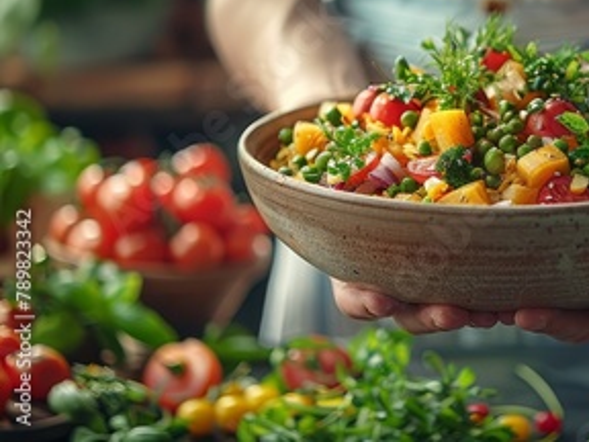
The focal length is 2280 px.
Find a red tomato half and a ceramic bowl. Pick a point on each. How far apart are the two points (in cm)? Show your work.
Red tomato half: pixel (183, 371), depth: about 135.4 cm
Ceramic bowl: pixel (506, 234), depth: about 111.1 cm
Difference in the image plane: about 21.2 cm
Depth difference = 135.4 - 111.1 = 24.3 cm
Distance = sqrt(difference in the image plane^2 + depth difference^2) = sqrt(21.2^2 + 24.3^2) = 32.2 cm
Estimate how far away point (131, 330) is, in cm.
139.8
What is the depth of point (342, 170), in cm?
116.0
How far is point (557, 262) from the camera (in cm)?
112.5
